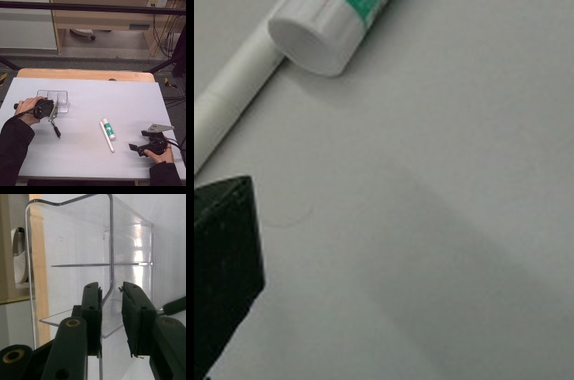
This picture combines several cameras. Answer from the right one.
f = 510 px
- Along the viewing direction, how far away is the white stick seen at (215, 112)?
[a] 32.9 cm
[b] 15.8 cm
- b
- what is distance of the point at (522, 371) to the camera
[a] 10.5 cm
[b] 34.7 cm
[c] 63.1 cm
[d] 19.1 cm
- a
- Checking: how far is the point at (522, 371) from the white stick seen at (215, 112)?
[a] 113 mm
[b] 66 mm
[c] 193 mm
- a
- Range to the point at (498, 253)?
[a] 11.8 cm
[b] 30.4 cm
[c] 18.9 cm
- a
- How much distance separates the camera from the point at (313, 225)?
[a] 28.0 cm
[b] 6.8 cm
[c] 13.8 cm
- c
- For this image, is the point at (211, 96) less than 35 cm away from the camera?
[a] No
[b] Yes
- b
